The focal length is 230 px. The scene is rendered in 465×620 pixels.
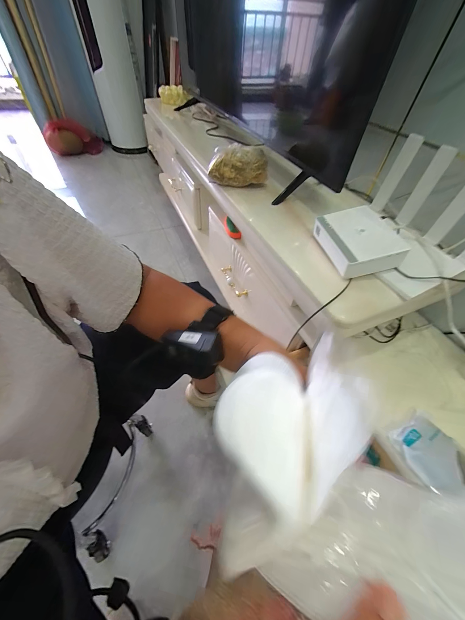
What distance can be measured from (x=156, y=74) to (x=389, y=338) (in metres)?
2.206

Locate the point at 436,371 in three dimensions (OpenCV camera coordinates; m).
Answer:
(0.417, 0.126, 0.471)

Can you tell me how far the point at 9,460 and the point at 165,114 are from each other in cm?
153.5

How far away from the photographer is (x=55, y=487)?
0.657 ft

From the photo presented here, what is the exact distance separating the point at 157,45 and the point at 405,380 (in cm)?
231.5

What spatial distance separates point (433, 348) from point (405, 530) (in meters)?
0.481

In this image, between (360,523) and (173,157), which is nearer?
(360,523)

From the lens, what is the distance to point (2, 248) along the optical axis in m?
0.152

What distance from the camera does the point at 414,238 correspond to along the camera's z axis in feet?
1.435

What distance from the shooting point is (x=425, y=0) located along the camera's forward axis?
0.408 metres

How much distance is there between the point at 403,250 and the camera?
1.227ft

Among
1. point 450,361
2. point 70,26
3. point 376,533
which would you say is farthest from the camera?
point 70,26

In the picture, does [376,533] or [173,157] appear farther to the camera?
[173,157]

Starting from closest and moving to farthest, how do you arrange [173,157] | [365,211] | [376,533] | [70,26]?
[376,533]
[365,211]
[173,157]
[70,26]

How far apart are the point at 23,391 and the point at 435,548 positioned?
0.938 feet

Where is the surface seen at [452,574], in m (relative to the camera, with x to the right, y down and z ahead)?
(0.128, 0.153, 0.133)

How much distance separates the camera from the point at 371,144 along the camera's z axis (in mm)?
589

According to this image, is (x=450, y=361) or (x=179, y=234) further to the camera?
(x=179, y=234)

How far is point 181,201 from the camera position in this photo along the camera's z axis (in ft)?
4.280

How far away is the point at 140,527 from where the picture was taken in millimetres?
549

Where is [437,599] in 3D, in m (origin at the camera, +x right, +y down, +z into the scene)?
(0.116, 0.164, 0.130)

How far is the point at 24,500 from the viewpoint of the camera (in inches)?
7.37

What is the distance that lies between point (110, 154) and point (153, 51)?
82.2 cm
